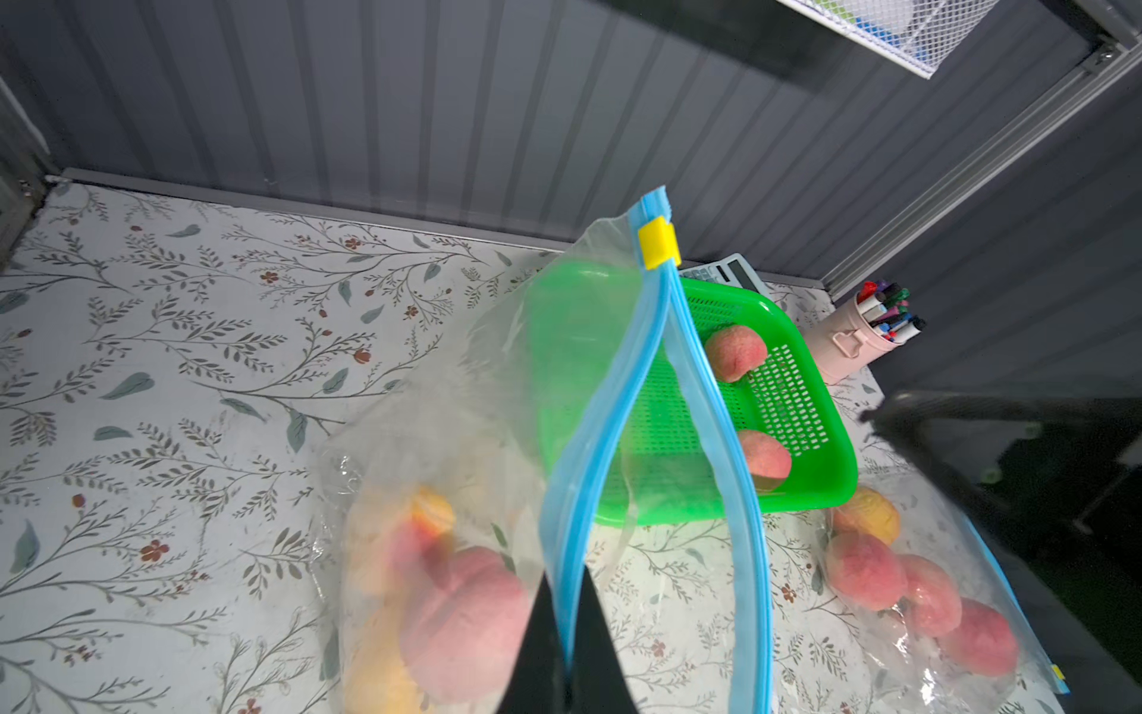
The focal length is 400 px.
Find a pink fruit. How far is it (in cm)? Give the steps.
Pixel: (862, 566)
Edge pixels: (848, 598), (881, 542)
Apparent size = √((881 - 848)² + (598 - 542)²) = 65 px
Physical size ≈ 6.9 cm
Distance from the camera = focal length · physical size / apparent size = 400 · 6.9 / 65 = 42.5 cm
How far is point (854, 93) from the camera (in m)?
0.51
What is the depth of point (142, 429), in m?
0.32
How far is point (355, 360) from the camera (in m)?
0.41
